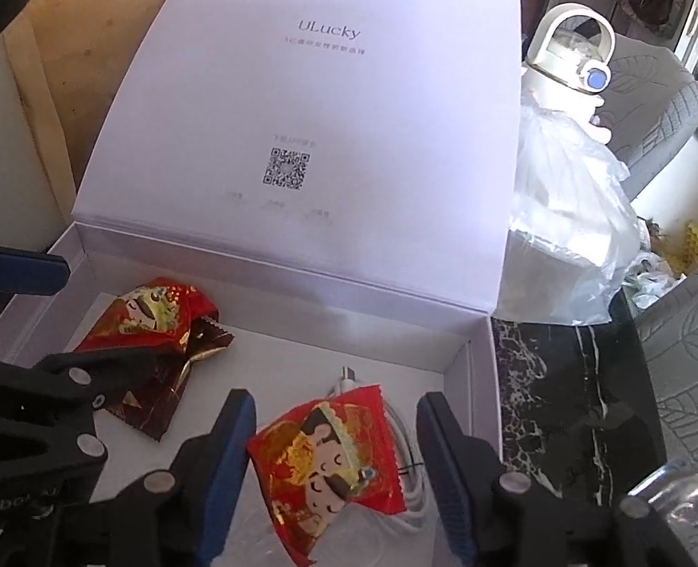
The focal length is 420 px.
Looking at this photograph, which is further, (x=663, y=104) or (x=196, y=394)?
(x=663, y=104)

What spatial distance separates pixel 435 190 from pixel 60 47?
0.821ft

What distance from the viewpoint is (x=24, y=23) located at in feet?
0.50

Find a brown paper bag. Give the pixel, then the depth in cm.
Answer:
[90,40], 20.1 cm

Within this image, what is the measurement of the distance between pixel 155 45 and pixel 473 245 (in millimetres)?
213

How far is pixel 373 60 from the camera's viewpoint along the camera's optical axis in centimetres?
20.5

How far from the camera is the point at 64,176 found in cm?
22.0

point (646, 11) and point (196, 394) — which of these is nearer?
point (196, 394)

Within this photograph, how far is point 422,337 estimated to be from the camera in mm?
213

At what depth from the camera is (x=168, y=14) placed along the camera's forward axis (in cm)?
20.6

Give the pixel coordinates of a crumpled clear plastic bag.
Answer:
[564,199]

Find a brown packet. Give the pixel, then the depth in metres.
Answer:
(159, 398), 0.184 metres

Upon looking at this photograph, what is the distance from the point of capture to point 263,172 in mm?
196

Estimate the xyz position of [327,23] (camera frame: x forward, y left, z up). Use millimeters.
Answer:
(207, 11, 148)

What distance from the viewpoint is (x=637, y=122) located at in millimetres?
390

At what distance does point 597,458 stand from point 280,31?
1.030ft

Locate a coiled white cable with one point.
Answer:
(416, 506)

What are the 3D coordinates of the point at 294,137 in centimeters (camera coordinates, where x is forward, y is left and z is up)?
(19.8, 2.6, 7.2)

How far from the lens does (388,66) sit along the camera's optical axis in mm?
205

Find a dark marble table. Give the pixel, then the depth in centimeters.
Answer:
(564, 398), 23.9 centimeters

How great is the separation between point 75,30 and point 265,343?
9.26 inches

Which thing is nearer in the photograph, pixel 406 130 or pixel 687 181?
pixel 406 130

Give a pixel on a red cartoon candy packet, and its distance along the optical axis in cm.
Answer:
(151,315), 17.6 cm
